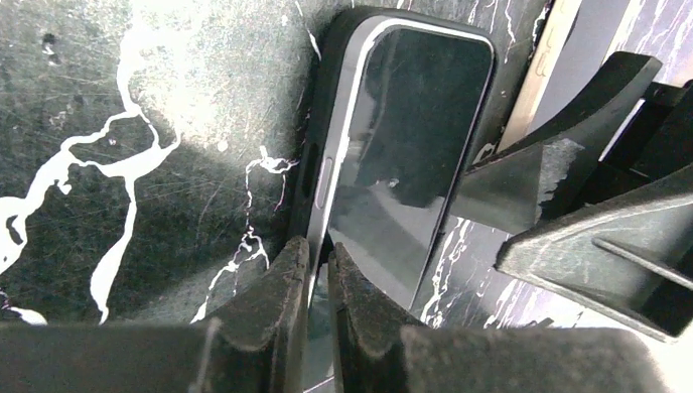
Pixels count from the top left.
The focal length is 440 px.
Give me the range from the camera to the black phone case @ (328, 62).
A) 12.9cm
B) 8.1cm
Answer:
A)
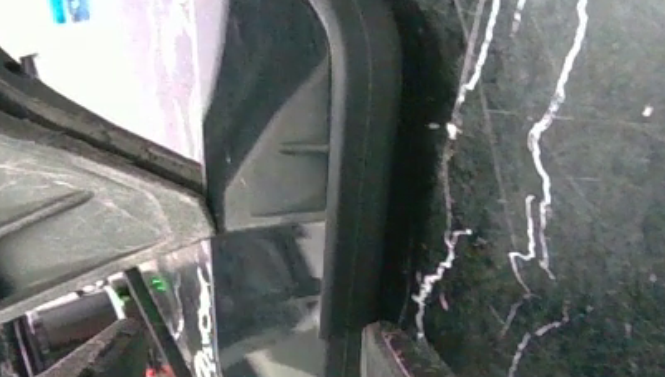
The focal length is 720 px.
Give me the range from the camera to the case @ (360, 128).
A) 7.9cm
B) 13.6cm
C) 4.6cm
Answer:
B)
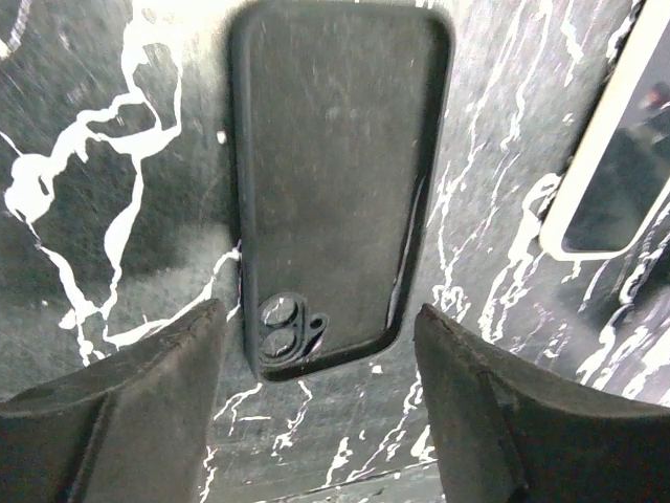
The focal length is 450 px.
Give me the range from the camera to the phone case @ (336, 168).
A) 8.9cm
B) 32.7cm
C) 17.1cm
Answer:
C)
